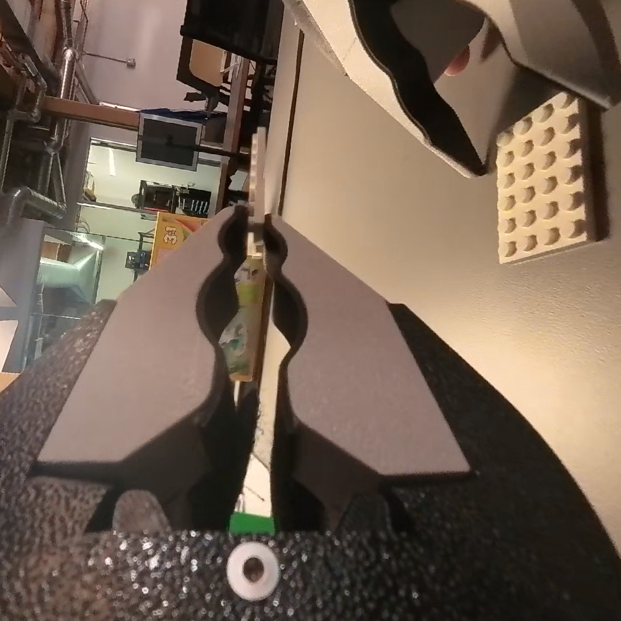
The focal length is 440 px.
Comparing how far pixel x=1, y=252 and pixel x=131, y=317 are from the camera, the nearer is pixel x=131, y=317.
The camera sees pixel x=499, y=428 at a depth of 78 millimetres.
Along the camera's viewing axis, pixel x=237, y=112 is 2235 millimetres out.
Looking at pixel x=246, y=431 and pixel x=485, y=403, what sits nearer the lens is pixel x=485, y=403.
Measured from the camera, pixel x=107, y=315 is 87 millimetres away.
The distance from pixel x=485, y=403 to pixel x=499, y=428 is 5 millimetres.
